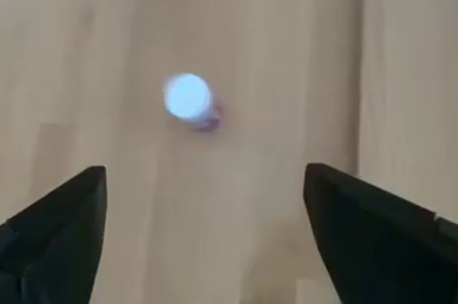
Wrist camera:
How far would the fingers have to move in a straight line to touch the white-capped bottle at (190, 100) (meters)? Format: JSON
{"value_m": 0.245}
